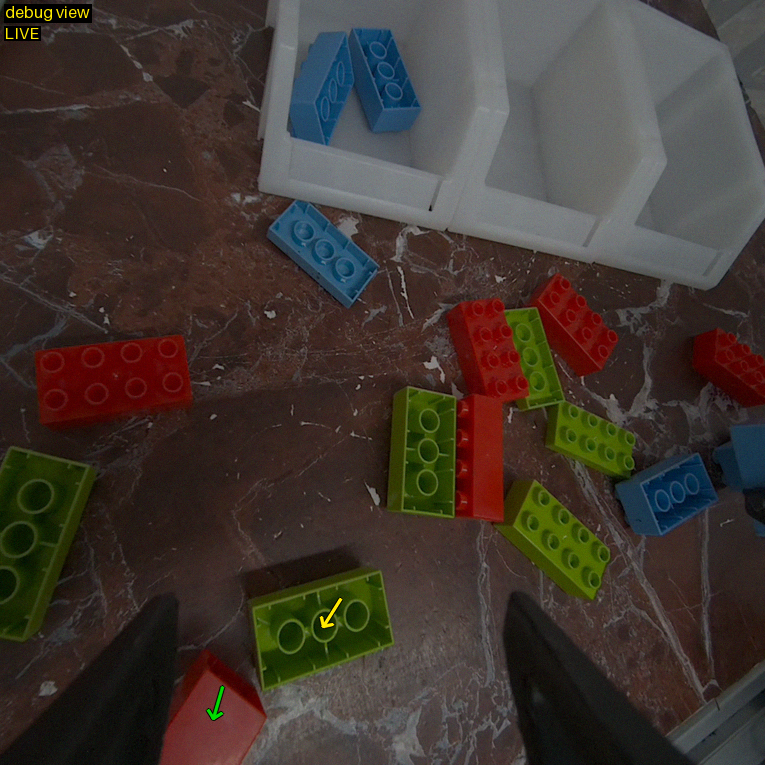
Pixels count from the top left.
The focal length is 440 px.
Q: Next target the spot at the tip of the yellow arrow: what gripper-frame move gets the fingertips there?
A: 0.6 cm left, 10.6 cm down, 7.4 cm forward
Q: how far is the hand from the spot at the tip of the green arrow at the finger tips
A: 12.0 cm
